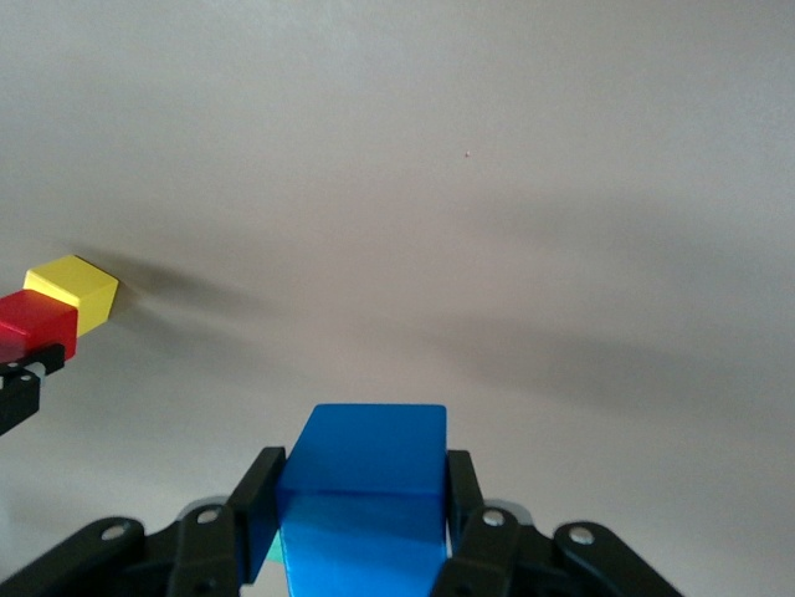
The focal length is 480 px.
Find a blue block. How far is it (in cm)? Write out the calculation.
Position in the image: (364, 480)
Edges: (277, 500), (445, 500)
Size in the image = 445 - 277 = 168 px
Actual size ≈ 4.7 cm
Depth = focal length * actual size / size in the image = 480 * 4.7 / 168 = 13.4 cm
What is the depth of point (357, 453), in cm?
14.7
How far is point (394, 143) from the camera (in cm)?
35.5
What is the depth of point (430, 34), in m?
0.325
